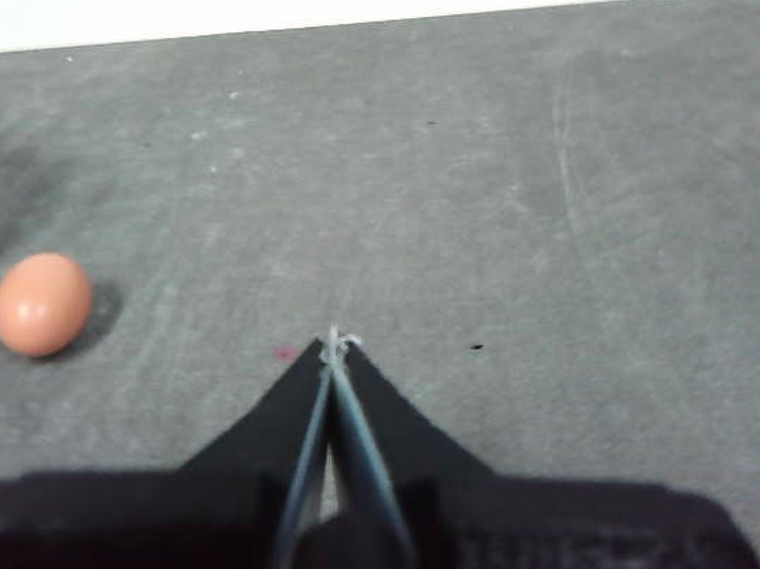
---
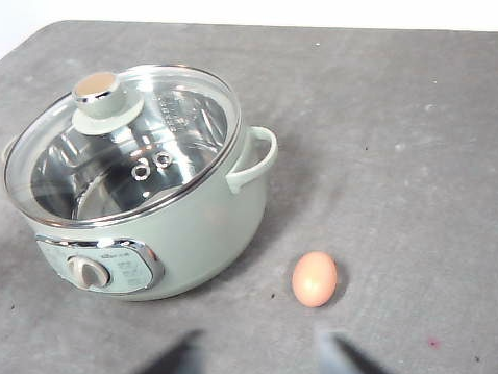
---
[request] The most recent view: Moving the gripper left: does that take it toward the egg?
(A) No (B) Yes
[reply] (A)
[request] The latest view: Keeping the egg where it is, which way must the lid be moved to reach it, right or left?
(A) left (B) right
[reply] (B)
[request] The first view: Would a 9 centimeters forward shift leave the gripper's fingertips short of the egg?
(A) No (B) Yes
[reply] (B)
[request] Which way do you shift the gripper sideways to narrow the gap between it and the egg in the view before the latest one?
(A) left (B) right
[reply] (A)
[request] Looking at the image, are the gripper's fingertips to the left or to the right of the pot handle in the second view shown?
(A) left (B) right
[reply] (B)
